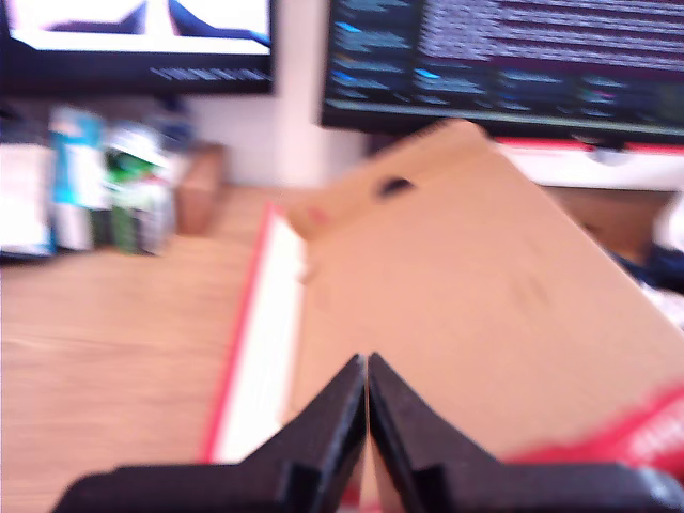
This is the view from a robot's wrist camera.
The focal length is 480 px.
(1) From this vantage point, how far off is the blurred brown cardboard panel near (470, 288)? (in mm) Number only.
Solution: 284
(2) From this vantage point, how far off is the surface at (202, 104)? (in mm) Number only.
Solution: 581
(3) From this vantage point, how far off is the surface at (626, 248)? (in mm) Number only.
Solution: 505
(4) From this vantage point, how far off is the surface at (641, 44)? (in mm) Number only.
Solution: 450
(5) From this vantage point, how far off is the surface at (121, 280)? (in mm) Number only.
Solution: 410
